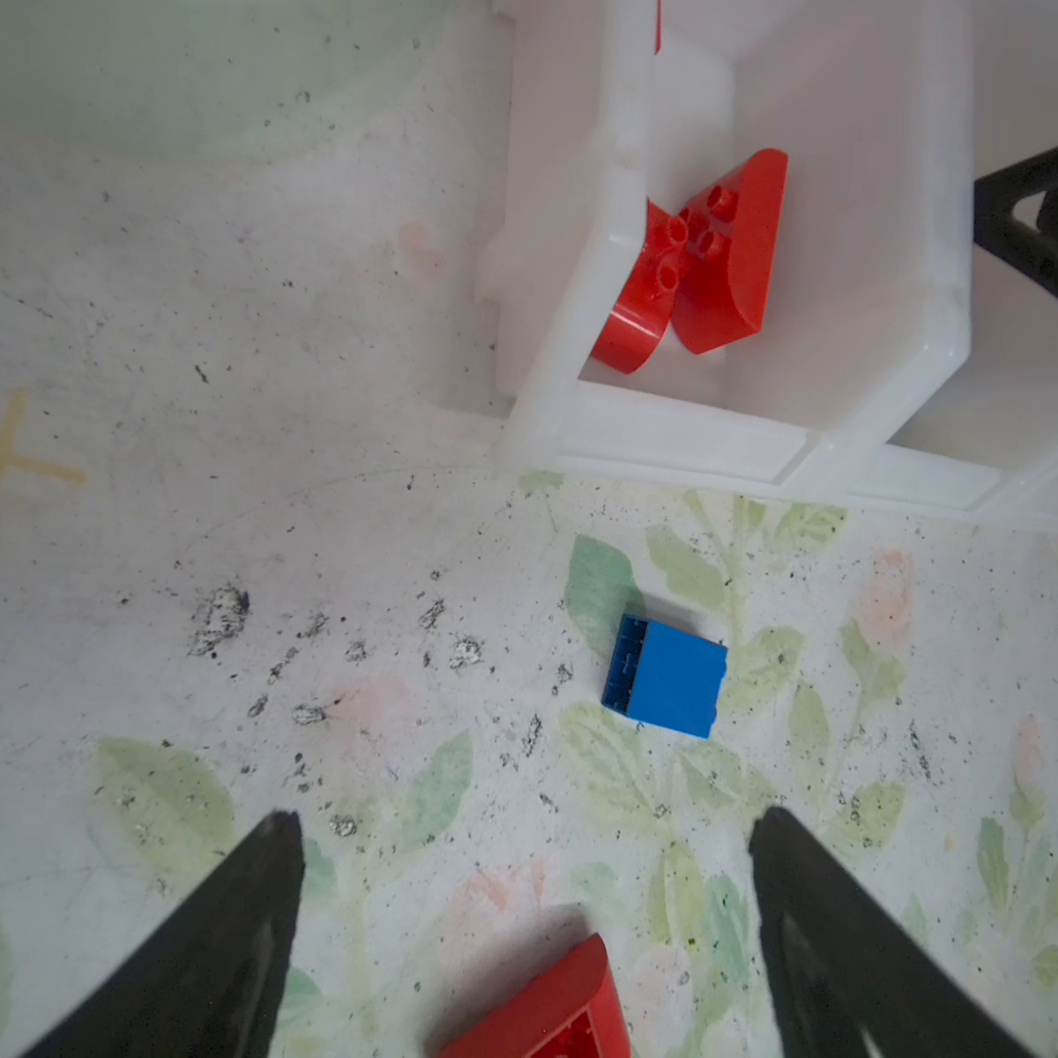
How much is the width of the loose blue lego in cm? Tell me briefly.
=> 3.9 centimetres wide.
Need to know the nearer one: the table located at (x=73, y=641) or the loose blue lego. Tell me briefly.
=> Going with the table.
